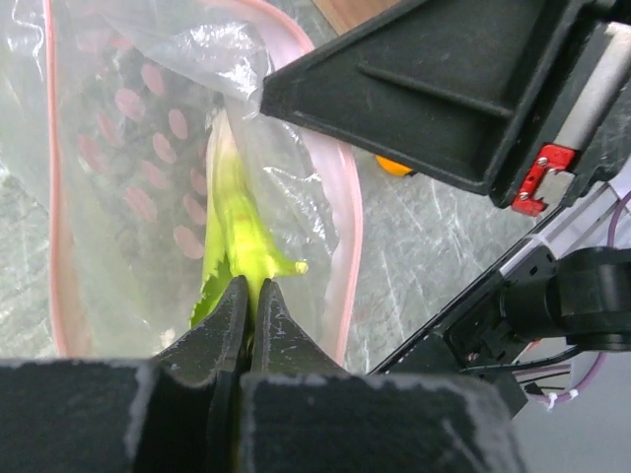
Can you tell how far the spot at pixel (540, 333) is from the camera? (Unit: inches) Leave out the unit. 17.5
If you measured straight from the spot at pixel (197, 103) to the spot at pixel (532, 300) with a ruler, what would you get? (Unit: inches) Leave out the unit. 15.0
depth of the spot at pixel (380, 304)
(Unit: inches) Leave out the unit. 16.9
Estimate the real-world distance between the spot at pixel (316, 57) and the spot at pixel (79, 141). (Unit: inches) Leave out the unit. 11.4
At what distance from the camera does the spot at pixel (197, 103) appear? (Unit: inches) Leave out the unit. 15.7
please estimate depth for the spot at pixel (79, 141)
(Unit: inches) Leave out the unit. 13.5
